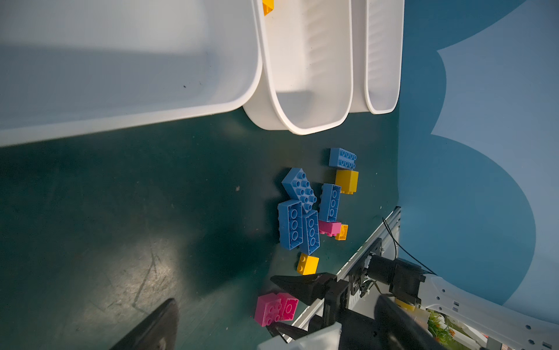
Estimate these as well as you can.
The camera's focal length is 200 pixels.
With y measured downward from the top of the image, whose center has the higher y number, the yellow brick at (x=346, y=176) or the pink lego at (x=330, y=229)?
The pink lego.
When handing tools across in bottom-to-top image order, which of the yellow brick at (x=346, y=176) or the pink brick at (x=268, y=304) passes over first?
The pink brick.
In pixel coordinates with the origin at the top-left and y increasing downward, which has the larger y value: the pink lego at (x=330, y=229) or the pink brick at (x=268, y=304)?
The pink brick.
